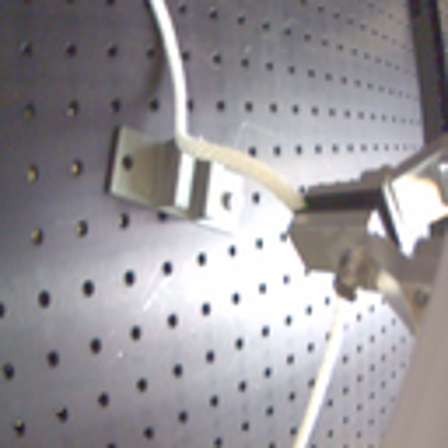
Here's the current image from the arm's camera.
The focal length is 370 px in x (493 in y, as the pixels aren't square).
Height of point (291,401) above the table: 0.000 metres
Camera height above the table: 0.195 metres
